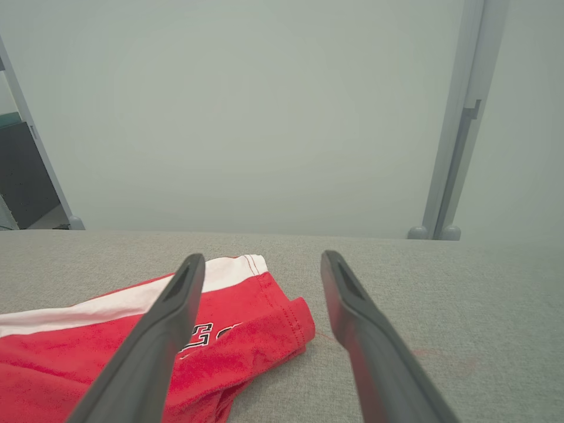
Camera-to-shorts @ (x=60, y=358) range? Reply in plain English. -> Somewhere near 19.4 cm.
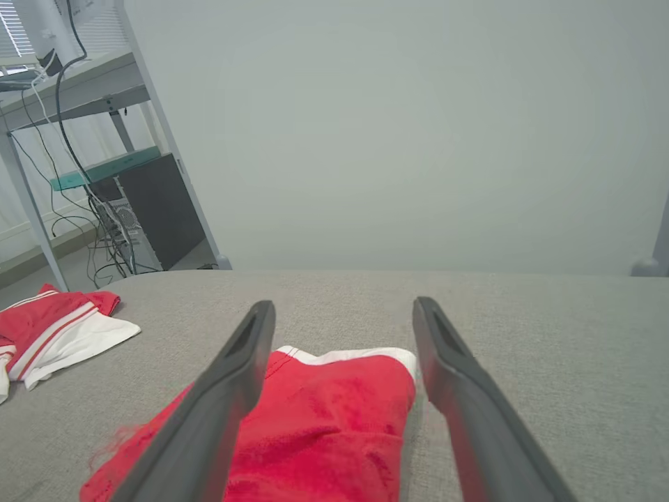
Camera-to-dark computer case @ (x=162, y=208) range? Reply in plain English. -> Somewhere near 165.2 cm.
